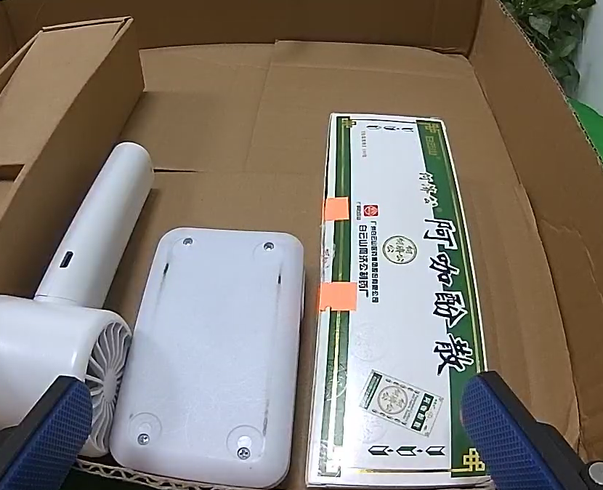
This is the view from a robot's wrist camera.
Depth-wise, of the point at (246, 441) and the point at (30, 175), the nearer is the point at (246, 441).
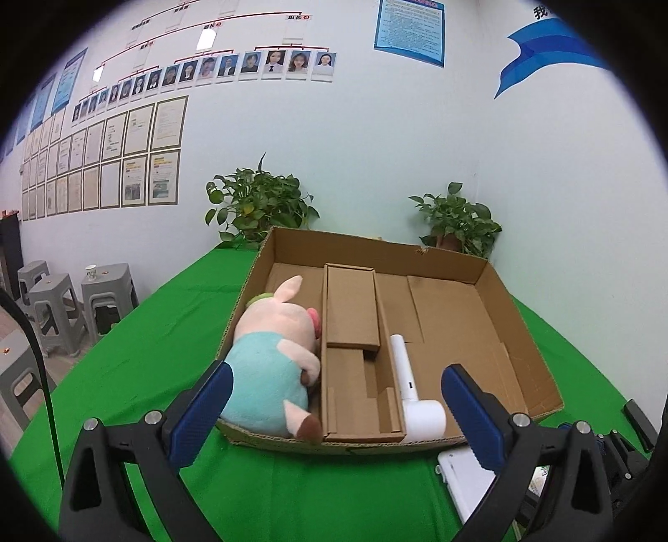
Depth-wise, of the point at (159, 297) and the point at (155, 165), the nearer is the point at (159, 297).
